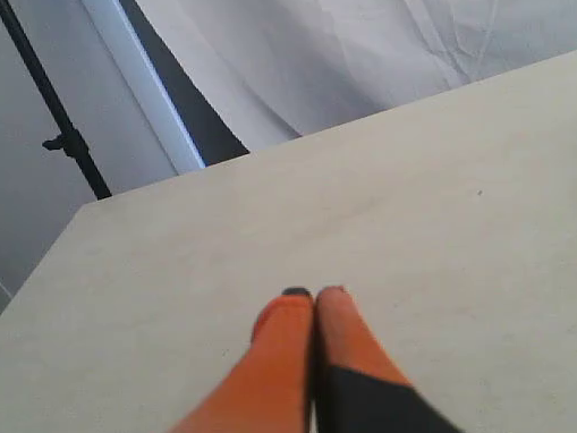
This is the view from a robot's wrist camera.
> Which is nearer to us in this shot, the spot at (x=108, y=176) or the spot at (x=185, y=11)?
spot at (x=185, y=11)
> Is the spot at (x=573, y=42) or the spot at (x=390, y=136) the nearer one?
spot at (x=390, y=136)
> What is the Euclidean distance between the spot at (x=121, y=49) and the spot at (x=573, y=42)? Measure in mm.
710
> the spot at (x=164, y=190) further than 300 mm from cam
yes
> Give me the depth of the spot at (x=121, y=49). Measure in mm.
958
